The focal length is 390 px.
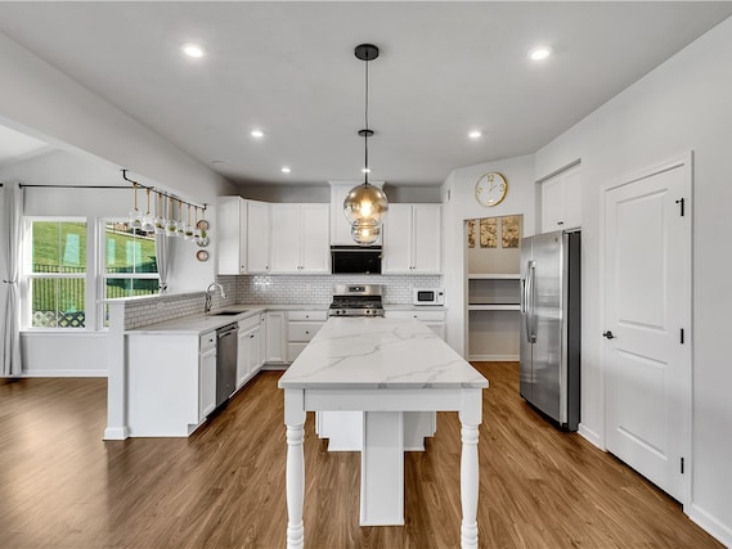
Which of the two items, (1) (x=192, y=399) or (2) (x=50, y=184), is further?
(2) (x=50, y=184)

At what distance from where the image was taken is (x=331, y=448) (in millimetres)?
2991

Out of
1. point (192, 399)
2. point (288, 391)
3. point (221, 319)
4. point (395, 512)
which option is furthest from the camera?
point (221, 319)

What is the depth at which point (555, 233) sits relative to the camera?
3.42 m

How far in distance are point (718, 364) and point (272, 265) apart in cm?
502

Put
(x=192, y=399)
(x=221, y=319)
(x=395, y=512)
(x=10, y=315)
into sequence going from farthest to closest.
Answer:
1. (x=10, y=315)
2. (x=221, y=319)
3. (x=192, y=399)
4. (x=395, y=512)

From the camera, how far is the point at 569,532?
202 centimetres

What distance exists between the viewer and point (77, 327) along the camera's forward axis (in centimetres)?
525

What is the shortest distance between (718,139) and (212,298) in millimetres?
5094

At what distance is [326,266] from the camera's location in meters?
5.77

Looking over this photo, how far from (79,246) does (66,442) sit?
3.11 m

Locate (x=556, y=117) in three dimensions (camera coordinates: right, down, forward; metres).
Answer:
(1.63, -1.34, 3.25)

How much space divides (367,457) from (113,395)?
8.05 ft

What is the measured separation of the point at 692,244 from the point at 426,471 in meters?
2.17

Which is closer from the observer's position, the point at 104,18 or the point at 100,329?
the point at 104,18

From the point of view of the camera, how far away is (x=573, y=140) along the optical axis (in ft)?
11.3

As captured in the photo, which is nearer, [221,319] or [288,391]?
[288,391]

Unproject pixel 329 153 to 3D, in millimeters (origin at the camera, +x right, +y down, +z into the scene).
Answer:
(-401, -1362, 4354)

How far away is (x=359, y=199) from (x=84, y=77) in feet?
6.71

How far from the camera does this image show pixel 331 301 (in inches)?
236

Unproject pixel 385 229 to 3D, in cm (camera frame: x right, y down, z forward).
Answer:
(29, -67, 570)

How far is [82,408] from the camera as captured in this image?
399cm

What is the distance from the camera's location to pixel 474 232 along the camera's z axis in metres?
6.12
